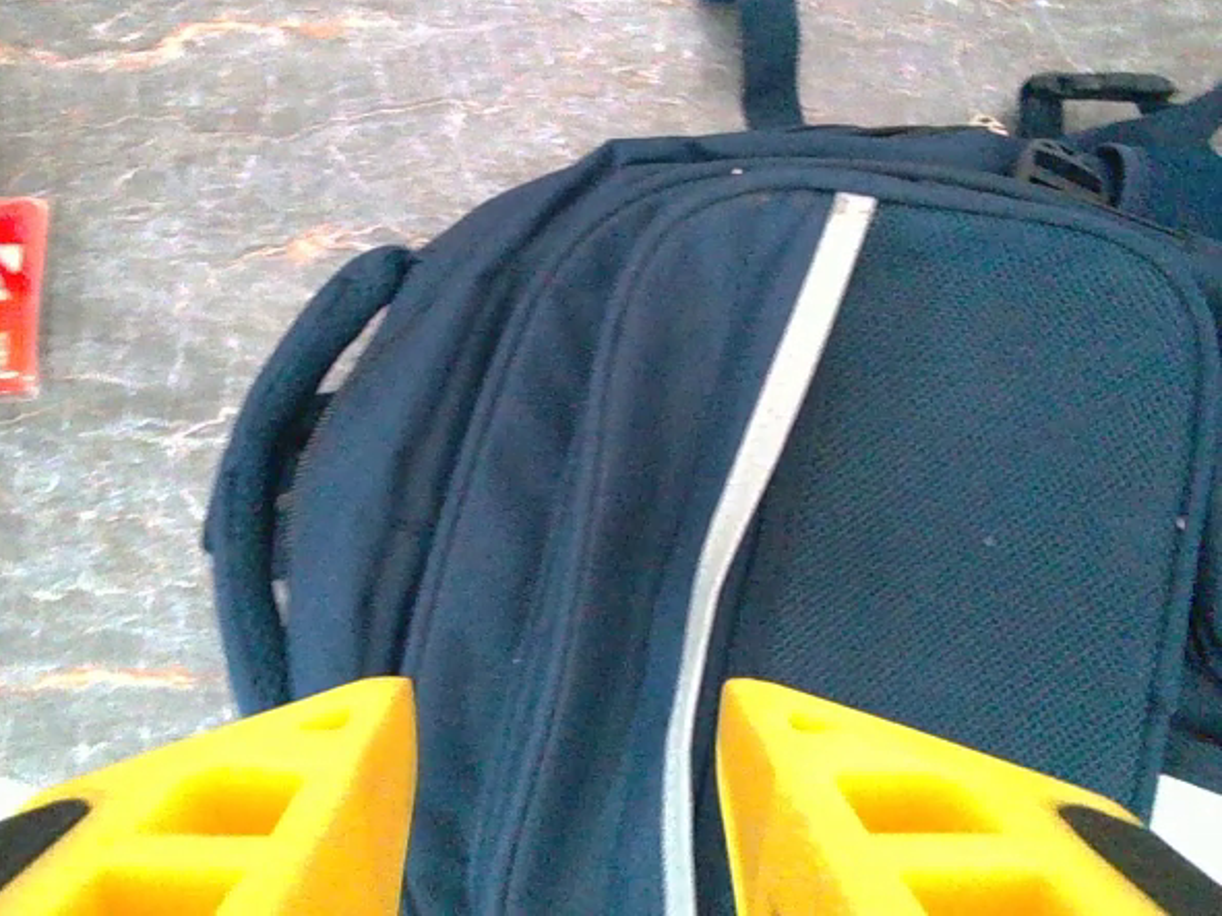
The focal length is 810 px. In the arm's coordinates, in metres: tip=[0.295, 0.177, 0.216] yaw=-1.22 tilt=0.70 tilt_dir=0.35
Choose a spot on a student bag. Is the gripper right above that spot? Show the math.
Student bag: at (933, 441)
Going straight down, the gripper lands at: (569, 665)
Error right in the picture ≈ 0.091 m
Error up in the picture ≈ 0.053 m
Picture right, in the arm's axes = (cos(yaw), sin(yaw)) = (cos(-1.22), sin(-1.22)) = (0.344, -0.939)
Picture up, in the arm's axes = (-sin(yaw), cos(yaw)) = (0.939, 0.344)
Move = error right * picture right + error up * picture up = 0.091 * (0.344, -0.939) + 0.053 * (0.939, 0.344) = (0.081, -0.067) m
New position = tip + move = (0.295, 0.177) + (0.081, -0.067) = (0.376, 0.110) m
Length of the move = sqrt(0.081^2 + (-0.067)^2) = 0.105 m
Lined up (within 0.02 m)? 0.105 >= 0.02, so no
